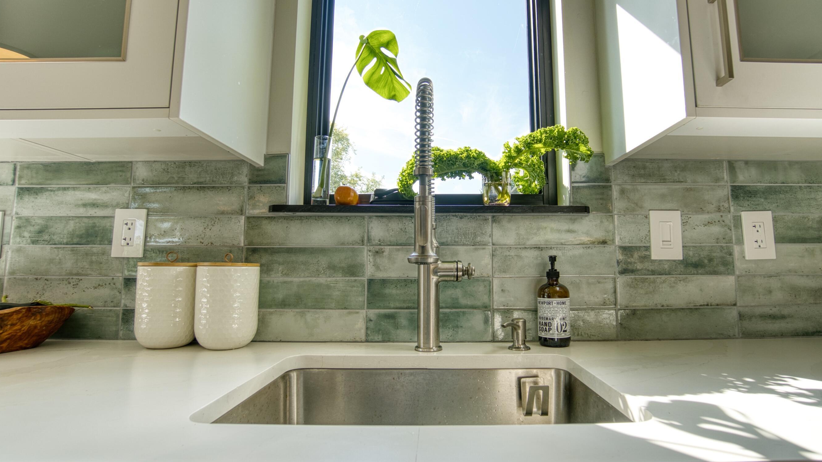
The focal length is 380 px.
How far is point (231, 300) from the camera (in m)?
0.793
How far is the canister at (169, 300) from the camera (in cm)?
85.7
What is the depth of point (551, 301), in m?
0.847
